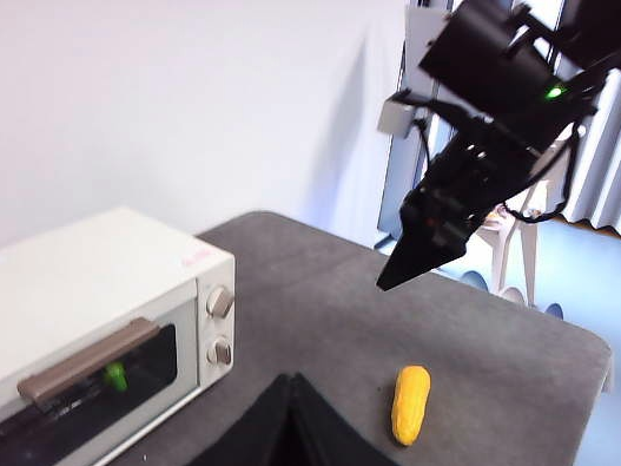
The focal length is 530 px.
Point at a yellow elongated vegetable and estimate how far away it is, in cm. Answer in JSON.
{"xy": [413, 384], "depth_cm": 71.8}
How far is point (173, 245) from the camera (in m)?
0.651
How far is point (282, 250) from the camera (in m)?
1.116
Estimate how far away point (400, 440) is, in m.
0.664
